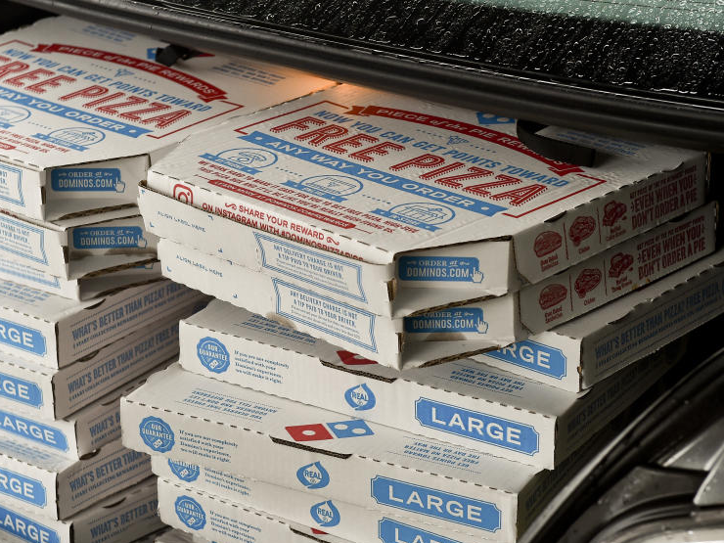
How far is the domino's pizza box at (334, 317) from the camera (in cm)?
129.2
